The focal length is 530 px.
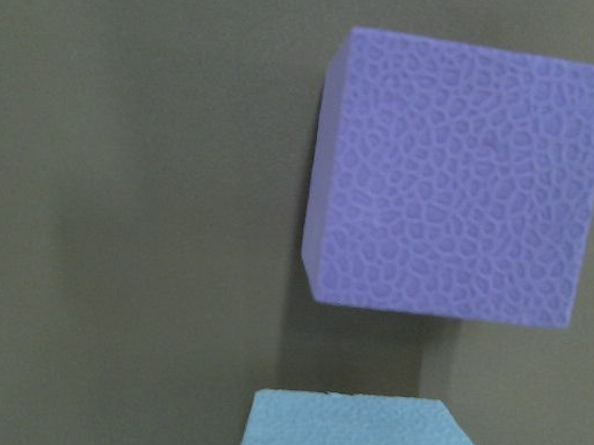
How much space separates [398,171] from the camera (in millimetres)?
116

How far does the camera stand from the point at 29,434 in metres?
0.183

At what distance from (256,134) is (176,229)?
0.135 feet

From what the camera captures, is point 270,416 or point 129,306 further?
point 129,306

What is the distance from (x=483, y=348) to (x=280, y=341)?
0.238 ft

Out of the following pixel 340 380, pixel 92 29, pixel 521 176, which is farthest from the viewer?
pixel 340 380

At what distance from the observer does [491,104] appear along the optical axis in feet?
0.376

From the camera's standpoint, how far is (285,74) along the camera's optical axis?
0.557ft

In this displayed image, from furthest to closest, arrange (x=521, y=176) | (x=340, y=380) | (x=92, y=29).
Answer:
(x=340, y=380) > (x=92, y=29) > (x=521, y=176)

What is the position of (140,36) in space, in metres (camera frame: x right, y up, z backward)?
(-0.049, 0.058, -0.166)

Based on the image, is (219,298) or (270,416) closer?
(270,416)

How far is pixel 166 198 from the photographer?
17.4 cm

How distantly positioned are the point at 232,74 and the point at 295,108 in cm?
2.2

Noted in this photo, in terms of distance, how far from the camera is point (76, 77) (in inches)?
6.58

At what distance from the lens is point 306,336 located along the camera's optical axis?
0.601ft

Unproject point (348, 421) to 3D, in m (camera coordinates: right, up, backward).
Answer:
(0.013, -0.051, -0.133)

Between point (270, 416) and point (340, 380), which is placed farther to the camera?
point (340, 380)

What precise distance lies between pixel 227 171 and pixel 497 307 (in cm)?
9.4

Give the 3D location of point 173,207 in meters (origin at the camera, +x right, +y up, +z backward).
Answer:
(-0.041, 0.005, -0.174)

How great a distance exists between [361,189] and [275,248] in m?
0.068

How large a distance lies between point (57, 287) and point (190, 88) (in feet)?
0.260

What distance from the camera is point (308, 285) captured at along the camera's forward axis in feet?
0.591

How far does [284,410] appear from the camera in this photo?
13.9 centimetres
